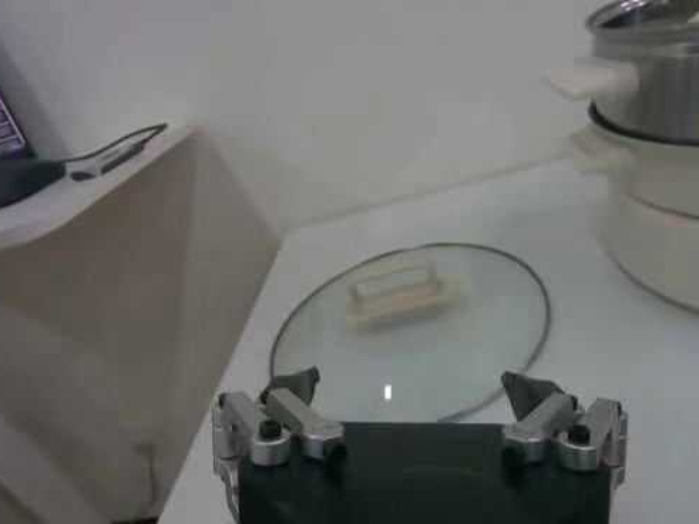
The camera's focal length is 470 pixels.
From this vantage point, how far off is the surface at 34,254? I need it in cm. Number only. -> 85.9
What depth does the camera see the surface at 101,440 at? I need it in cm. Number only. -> 109.9
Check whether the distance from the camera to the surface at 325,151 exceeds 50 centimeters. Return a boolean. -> True
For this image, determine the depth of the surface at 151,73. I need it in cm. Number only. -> 68.7
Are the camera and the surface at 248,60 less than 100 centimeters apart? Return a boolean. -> True
